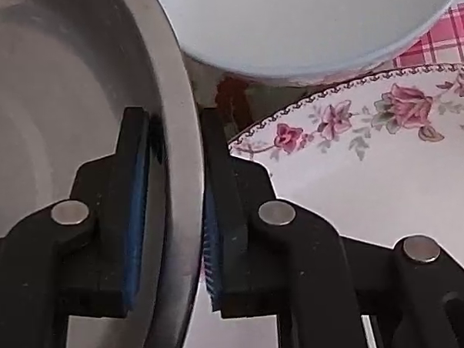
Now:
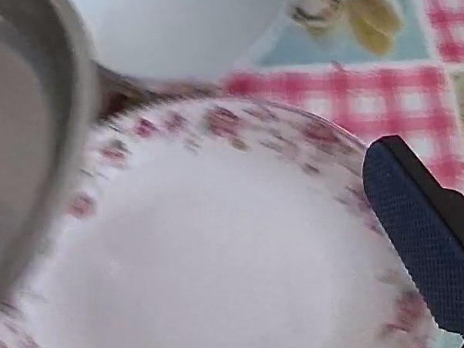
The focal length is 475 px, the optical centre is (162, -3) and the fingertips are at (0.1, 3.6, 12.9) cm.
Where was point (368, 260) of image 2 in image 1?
out of view
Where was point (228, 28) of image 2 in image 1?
out of view
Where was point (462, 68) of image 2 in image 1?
out of view
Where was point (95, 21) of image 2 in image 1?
out of view
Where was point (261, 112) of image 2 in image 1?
[460, 84]
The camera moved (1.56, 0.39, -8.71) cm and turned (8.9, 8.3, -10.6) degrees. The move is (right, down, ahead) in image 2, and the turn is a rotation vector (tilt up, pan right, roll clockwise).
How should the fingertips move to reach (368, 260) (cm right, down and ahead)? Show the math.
Match in image 1: out of view, so can't triangulate
Depth by eye ≈ 16.2 cm
Right of the camera ≈ 8.6 cm
Down from the camera ≈ 11.0 cm
Offset = (right, down, depth) - fingertips = (8.6, 11.0, 16.2) - (0.1, 3.6, 12.9) = (8.5, 7.4, 3.3) cm
If I closed now, would that point be between the fingertips? no
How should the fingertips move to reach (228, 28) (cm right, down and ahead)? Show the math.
Match in image 1: out of view, so can't triangulate
Depth by eye ≈ 24.1 cm
Right of the camera = (x - centre x) * depth / focal length = (228 - 162) * 24.1 / 475 = 3.3 cm
Down from the camera = (y - centre y) * depth / focal length = (28 - (-3)) * 24.1 / 475 = 1.6 cm
Offset = (right, down, depth) - fingertips = (3.3, 1.6, 24.1) - (0.1, 3.6, 12.9) = (3.2, -2.0, 11.2) cm
If I closed now, would that point be between the fingertips? no
